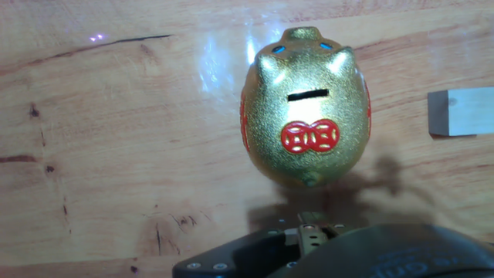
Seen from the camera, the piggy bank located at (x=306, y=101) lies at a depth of 303 millimeters.
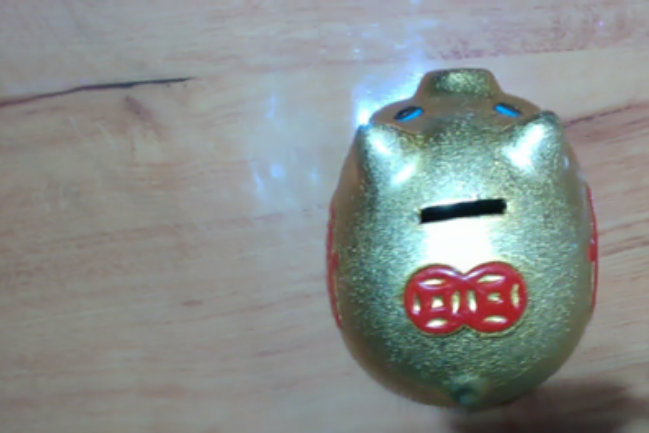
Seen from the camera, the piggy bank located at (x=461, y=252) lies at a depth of 302 millimeters.
